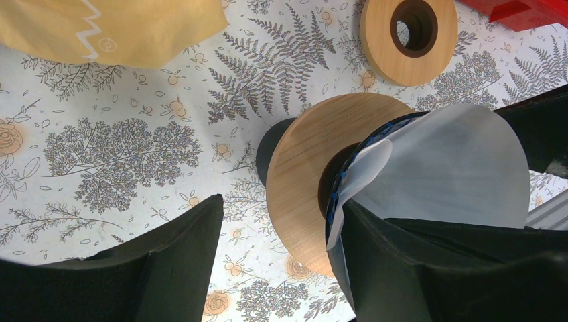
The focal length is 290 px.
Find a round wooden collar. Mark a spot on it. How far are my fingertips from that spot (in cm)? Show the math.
Where the fingertips would meet: pixel (281, 200), depth ≈ 14.9 cm
Round wooden collar: pixel (337, 123), depth ≈ 16.9 cm
Forward = object depth − fingertip depth = 16.9 − 14.9 = 2.0 cm
Right of the fingertips ≈ 3.3 cm
Down from the fingertips ≈ -4.2 cm
Straight-line distance = √(forward² + right² + down²) = √(2.0² + 3.3² + (-4.2)²) = 5.7 cm
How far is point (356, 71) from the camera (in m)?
0.32
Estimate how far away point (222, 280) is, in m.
0.31
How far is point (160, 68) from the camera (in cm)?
26.6
